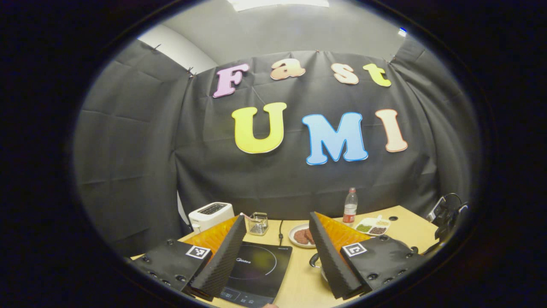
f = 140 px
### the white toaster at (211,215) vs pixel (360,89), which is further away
pixel (360,89)

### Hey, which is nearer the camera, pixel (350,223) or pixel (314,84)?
pixel (350,223)

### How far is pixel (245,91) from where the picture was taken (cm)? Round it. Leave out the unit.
84

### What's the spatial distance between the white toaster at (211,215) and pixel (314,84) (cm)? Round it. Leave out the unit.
102

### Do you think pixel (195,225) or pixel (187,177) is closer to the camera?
pixel (195,225)

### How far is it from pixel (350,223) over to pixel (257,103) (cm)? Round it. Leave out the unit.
95

